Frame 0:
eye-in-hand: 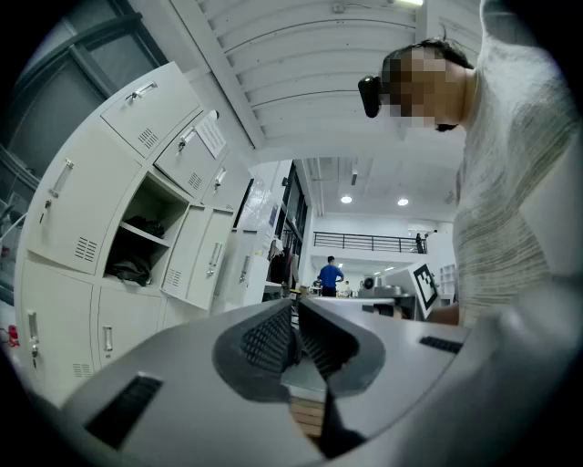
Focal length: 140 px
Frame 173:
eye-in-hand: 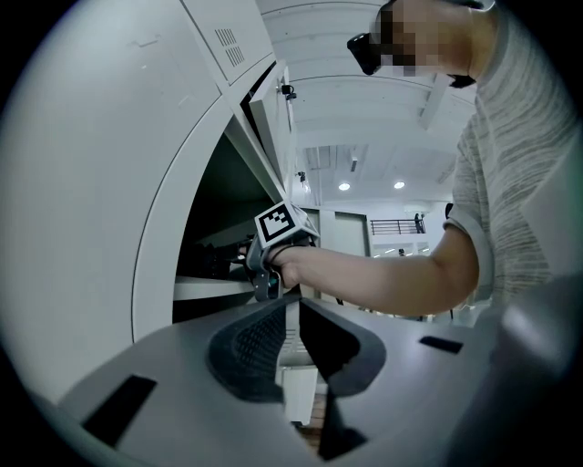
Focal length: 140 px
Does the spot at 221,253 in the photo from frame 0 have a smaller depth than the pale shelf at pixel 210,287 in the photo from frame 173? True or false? False.
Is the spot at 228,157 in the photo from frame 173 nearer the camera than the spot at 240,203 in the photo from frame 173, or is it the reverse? The spot at 228,157 in the photo from frame 173.
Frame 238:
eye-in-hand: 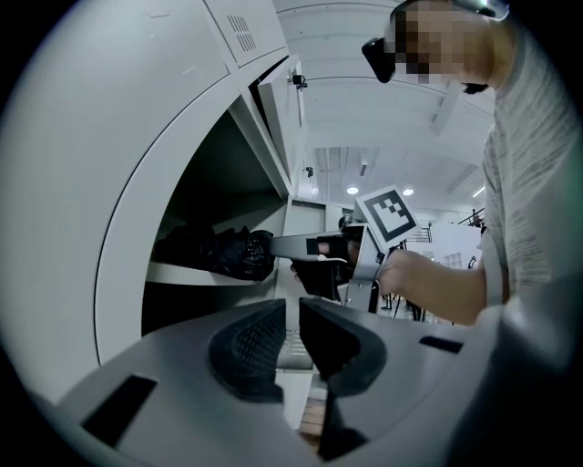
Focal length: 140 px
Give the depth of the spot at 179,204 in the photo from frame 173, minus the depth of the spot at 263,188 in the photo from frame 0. -117.3 cm.
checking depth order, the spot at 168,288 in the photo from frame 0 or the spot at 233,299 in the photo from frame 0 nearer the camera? The spot at 168,288 in the photo from frame 0.
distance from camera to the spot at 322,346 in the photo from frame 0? Around 7.5 cm.
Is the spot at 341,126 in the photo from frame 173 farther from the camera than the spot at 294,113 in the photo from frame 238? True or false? True.
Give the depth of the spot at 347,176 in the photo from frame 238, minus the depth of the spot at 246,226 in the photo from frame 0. 353.5 cm.
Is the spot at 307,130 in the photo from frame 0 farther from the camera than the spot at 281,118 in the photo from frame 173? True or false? True.
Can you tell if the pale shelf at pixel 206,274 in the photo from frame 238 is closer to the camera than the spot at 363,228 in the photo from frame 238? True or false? False.
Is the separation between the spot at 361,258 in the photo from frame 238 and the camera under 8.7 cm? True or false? False.
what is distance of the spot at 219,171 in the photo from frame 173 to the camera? Around 25.7 cm.
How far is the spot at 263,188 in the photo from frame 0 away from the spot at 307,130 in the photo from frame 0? Around 107.1 cm.
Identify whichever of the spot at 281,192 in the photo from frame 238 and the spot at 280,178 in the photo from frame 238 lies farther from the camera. The spot at 281,192 in the photo from frame 238.
